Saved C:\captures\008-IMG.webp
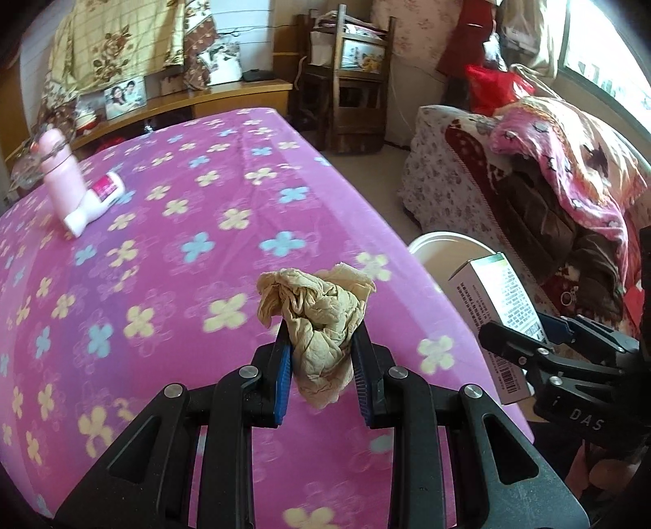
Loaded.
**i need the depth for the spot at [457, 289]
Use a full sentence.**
The picture puts the spot at [457, 289] at a depth of 15.5 cm.

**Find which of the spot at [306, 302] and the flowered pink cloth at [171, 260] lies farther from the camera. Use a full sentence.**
Comparing the spot at [306, 302] with the flowered pink cloth at [171, 260], the object at greater depth is the flowered pink cloth at [171, 260].

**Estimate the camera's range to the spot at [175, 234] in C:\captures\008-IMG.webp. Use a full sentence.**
Judging by eye, the spot at [175, 234] in C:\captures\008-IMG.webp is 25.5 cm from the camera.

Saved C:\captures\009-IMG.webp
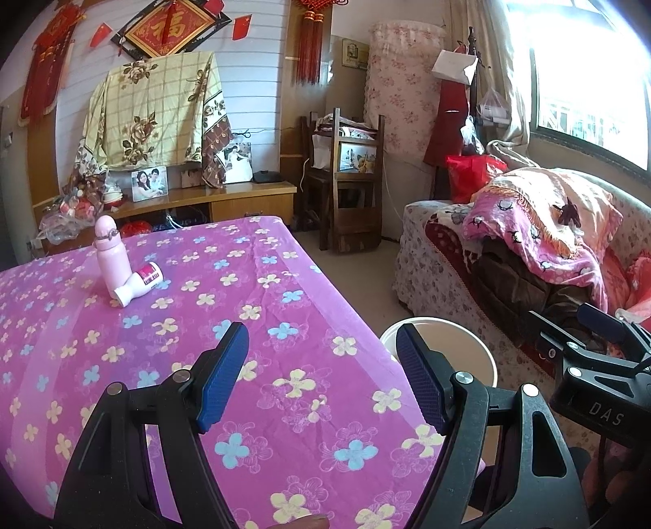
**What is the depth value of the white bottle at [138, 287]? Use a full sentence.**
The camera is separated from the white bottle at [138, 287] by 38.7 cm.

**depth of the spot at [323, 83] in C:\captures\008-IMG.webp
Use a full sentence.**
The depth of the spot at [323, 83] in C:\captures\008-IMG.webp is 108.4 cm.

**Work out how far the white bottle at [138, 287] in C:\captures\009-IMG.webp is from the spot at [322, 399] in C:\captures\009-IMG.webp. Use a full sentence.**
From the white bottle at [138, 287] in C:\captures\009-IMG.webp to the spot at [322, 399] in C:\captures\009-IMG.webp it is 39.1 cm.

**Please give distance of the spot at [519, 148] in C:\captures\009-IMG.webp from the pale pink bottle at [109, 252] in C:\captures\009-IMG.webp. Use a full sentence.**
The distance from the spot at [519, 148] in C:\captures\009-IMG.webp to the pale pink bottle at [109, 252] in C:\captures\009-IMG.webp is 186.1 cm.

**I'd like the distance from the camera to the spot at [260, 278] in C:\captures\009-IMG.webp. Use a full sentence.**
The spot at [260, 278] in C:\captures\009-IMG.webp appears at a camera distance of 49.8 cm.

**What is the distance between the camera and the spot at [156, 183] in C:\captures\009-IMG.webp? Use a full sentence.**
The range from the camera to the spot at [156, 183] in C:\captures\009-IMG.webp is 127.7 cm.

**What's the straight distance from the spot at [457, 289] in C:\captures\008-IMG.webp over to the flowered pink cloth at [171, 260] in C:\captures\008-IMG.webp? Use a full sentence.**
Taking depth into account, the spot at [457, 289] in C:\captures\008-IMG.webp and the flowered pink cloth at [171, 260] in C:\captures\008-IMG.webp are 26.5 cm apart.

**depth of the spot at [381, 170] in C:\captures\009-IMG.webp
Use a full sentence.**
The spot at [381, 170] in C:\captures\009-IMG.webp lies at roughly 152.2 cm from the camera.

